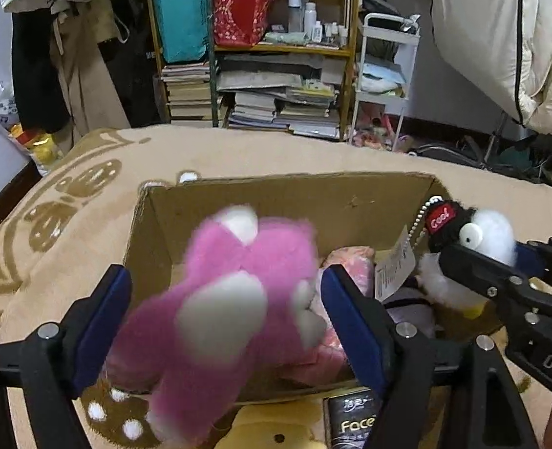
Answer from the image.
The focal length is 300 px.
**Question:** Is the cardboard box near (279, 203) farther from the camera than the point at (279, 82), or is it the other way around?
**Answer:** point at (279, 82)

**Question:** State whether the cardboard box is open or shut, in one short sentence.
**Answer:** The cardboard box is open.

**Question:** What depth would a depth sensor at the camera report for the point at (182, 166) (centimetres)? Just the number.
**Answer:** 40.3

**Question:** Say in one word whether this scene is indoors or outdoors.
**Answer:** Indoors

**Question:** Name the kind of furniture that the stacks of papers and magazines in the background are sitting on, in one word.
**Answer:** Shelf

